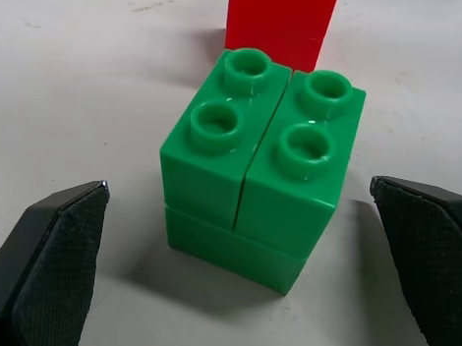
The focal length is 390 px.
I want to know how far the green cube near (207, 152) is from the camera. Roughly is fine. Around 0.07 meters
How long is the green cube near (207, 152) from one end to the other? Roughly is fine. Around 0.04 meters
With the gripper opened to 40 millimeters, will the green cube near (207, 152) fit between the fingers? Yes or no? Yes
